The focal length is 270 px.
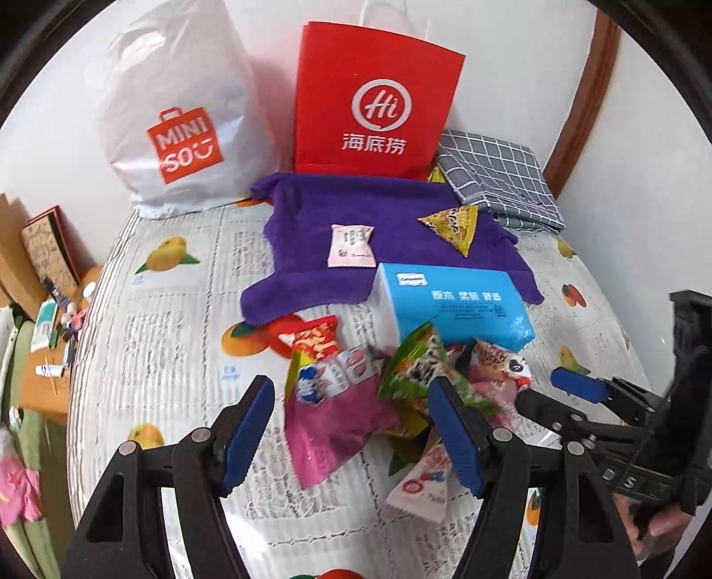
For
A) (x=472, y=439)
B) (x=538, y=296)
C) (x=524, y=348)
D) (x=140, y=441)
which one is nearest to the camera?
(x=472, y=439)

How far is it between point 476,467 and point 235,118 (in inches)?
14.74

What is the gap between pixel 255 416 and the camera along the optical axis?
9.1 cm

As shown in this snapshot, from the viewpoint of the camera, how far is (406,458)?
0.649ft

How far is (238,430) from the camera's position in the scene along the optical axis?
0.076 meters

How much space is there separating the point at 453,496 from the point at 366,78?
1.542 feet

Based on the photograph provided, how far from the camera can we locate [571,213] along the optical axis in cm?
55.2

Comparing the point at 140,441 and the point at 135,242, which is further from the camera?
the point at 135,242

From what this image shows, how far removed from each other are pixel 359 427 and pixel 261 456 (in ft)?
0.291

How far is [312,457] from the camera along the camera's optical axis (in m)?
0.169

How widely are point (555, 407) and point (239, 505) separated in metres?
0.229

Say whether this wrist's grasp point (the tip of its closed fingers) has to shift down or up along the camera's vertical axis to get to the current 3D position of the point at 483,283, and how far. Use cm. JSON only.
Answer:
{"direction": "up", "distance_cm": 6.1}

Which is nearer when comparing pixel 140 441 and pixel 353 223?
pixel 140 441

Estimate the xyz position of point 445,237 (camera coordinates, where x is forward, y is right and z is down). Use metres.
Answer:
(0.365, 0.135, -0.103)

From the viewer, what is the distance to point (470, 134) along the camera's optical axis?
0.462 metres

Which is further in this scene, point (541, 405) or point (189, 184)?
point (189, 184)

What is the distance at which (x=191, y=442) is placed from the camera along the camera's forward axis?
66mm

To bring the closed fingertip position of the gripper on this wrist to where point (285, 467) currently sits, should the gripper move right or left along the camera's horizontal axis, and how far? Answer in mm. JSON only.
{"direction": "left", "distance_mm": 50}

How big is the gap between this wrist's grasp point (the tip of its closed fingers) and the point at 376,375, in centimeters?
3.7

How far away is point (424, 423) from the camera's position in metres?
0.182

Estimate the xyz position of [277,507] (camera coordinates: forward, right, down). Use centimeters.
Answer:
(16.0, -5.5, 14.8)

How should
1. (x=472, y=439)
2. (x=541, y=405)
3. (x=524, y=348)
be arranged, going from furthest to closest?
(x=524, y=348), (x=541, y=405), (x=472, y=439)

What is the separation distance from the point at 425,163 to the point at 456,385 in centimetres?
37.8

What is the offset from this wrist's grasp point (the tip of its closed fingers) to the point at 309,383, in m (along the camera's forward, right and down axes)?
(0.039, -0.026, 0.012)

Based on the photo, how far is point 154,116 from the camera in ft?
0.652

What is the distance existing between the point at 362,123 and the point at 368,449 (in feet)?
1.290

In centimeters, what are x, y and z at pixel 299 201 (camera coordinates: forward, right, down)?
(36.3, -7.3, -15.3)
